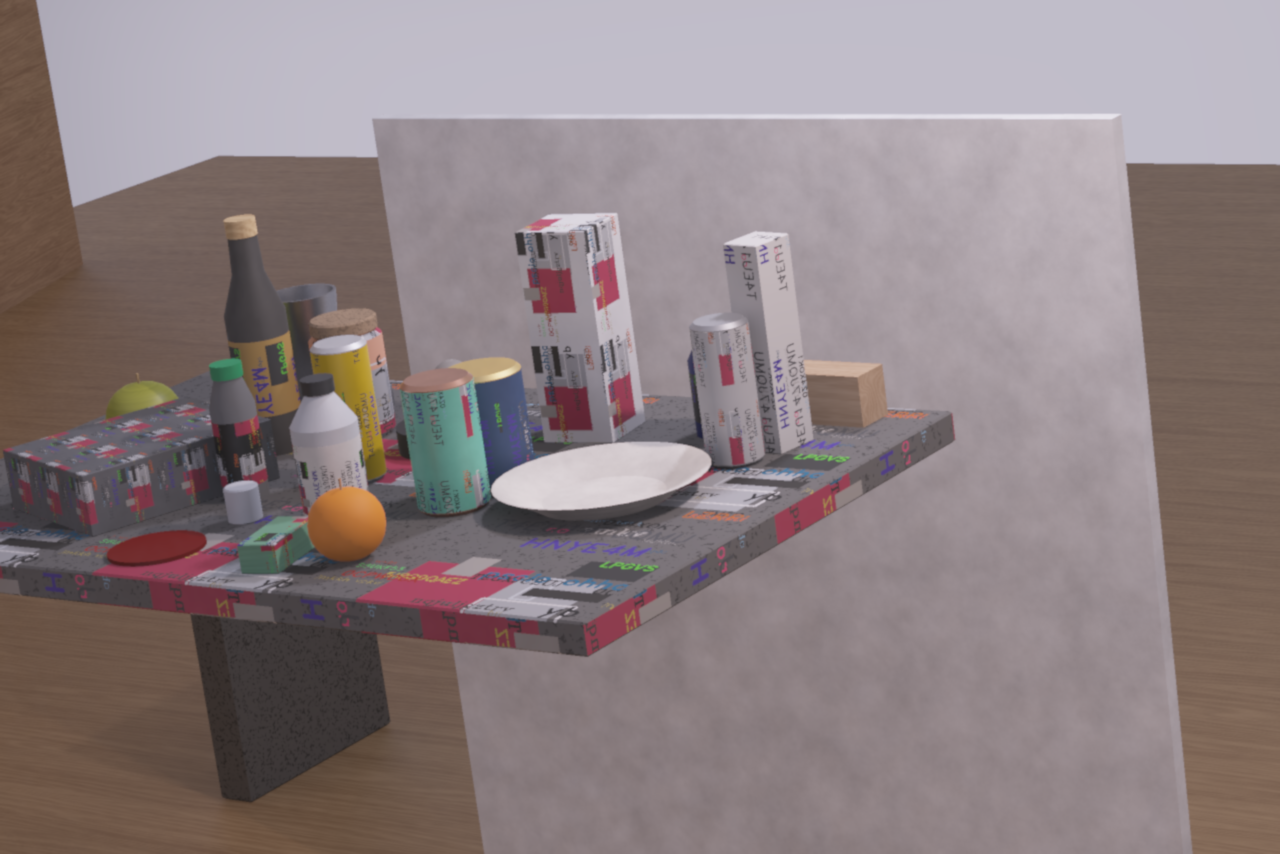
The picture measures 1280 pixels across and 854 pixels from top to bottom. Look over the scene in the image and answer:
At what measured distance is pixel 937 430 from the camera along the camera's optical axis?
3287mm

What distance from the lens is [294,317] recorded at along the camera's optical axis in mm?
3602

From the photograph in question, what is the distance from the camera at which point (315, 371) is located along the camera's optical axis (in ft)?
10.840

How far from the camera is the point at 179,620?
5732 millimetres

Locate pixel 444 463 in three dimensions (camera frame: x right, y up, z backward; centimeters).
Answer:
(-17.3, -3.2, -317.0)

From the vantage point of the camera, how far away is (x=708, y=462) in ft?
10.382

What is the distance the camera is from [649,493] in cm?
316.3

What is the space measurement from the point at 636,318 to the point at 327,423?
32.17 inches

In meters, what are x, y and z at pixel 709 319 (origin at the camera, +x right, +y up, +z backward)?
(0.062, 0.096, -3.205)

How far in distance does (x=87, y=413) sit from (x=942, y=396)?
368.7 centimetres

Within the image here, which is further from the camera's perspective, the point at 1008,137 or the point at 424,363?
the point at 424,363

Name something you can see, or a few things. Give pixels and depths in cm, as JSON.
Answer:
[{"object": "can", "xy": [445, 442], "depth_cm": 316.5}]

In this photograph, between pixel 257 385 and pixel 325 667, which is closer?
pixel 257 385

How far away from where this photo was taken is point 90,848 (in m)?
4.808

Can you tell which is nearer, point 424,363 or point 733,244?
point 733,244

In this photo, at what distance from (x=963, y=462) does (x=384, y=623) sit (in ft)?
3.082

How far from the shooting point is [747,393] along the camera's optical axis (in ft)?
10.499

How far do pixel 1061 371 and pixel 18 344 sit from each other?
4.541 m
